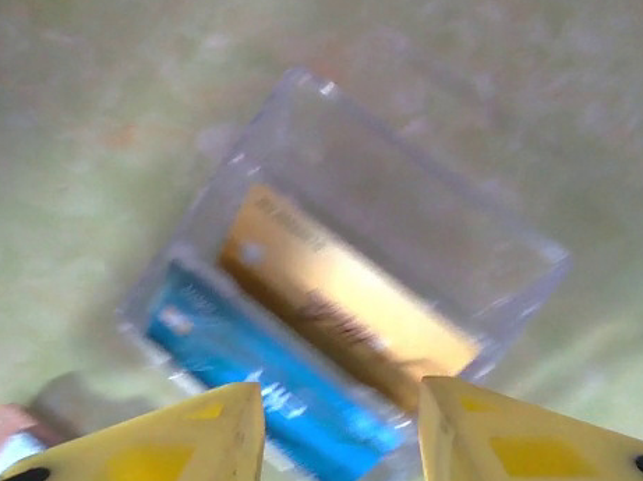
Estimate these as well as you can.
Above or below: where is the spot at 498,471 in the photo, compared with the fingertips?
below
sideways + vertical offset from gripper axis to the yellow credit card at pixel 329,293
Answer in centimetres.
left 0.2; down 3.0
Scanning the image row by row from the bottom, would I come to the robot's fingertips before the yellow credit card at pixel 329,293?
yes
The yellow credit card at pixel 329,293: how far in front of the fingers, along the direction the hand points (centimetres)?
7.6
